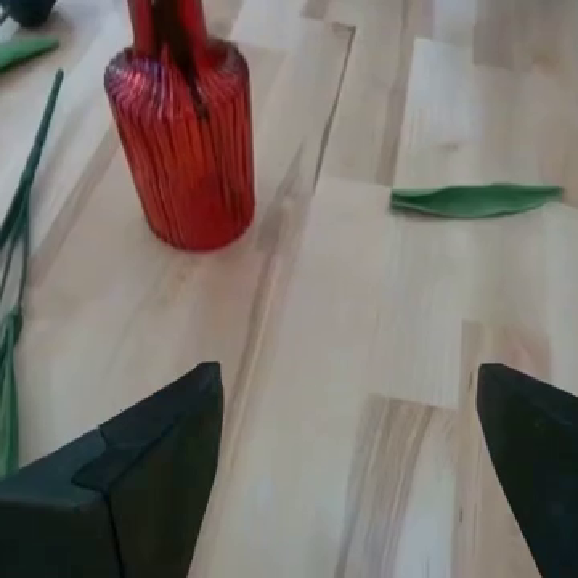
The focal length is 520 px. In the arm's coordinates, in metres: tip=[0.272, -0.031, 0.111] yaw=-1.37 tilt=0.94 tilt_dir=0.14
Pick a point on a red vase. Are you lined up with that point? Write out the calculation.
Red vase: at (179, 74)
Spot straight below the gripper: (309, 504)
Error right in the image ≈ -0.058 m
Error up in the image ≈ 0.136 m
Image right, in the arm's axes = (cos(yaw), sin(yaw)) = (cos(-1.37), sin(-1.37)) = (0.199, -0.980)
Image up, in the arm's axes = (-sin(yaw), cos(yaw)) = (0.980, 0.199)
Move = error right × image right + error up × image up = -0.058 × (0.199, -0.980) + 0.136 × (0.980, 0.199) = (0.122, 0.084) m
Goal = tip + move = (0.272, -0.031) + (0.122, 0.084) = (0.394, 0.053) m
Distance to move = √(0.122² + 0.084²) = 0.148 m
Lined up (within 0.02 m)? 0.148 ≥ 0.02, so no
